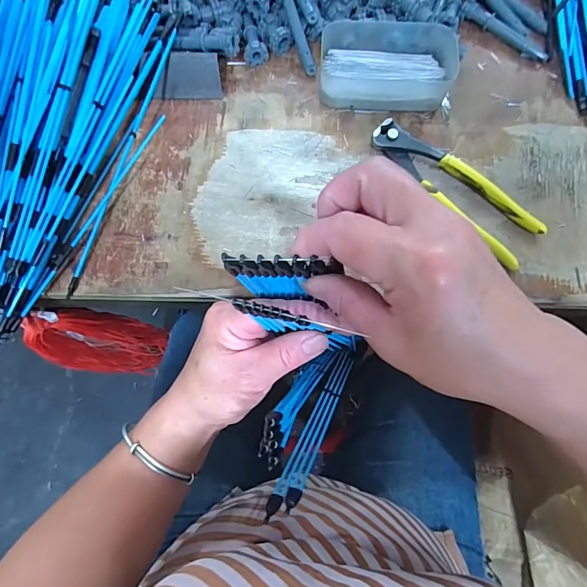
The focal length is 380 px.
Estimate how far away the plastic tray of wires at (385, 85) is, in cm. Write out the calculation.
Edges: (320, 64), (459, 68)
Real size across the view ~ 12.8 cm
Apparent size = sqrt((459 - 320)**2 + (68 - 64)**2) = 139 px
Distance = focal length * real size / apparent size = 380 * 12.8 / 139 = 35.0 cm
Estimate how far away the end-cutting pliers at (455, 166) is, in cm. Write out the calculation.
Edges: (372, 143), (518, 263)
Real size across the view ~ 16.6 cm
Apparent size = sqrt((518 - 372)**2 + (263 - 143)**2) = 189 px
Distance = focal length * real size / apparent size = 380 * 16.6 / 189 = 33.4 cm
